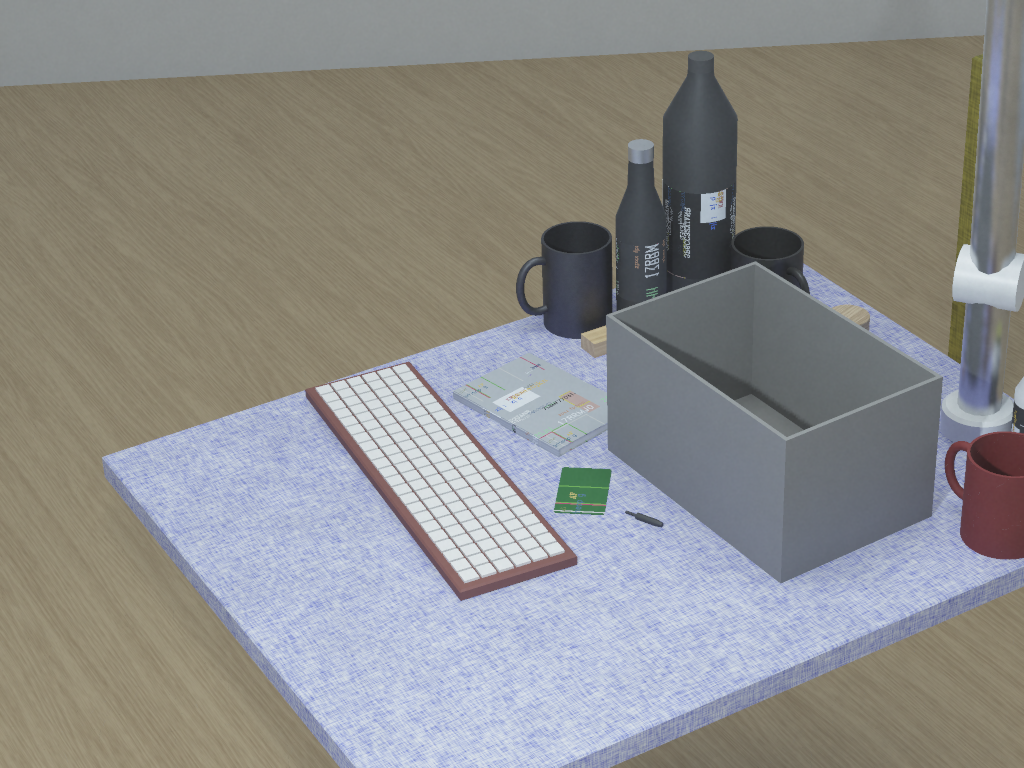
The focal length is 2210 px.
How far does the bottle @ <640, 232> lie from the point of view of this shot?

2.57 m.

How much is the distance from the mug @ <991, 493> to the bottle @ <640, 232>?

0.57 m.

Quick one: how much further out is pixel <372, 354> than the card @ <583, 491>?

1.97 m.

Say how far pixel <372, 354> is from the card @ <583, 491>.

2.01 m.

Which of these two is further from the camera: the mug @ <991, 493>, pixel <307, 366>?

Pixel <307, 366>.

In this picture, how far from the camera is pixel <1009, 378>?

4.17 m.

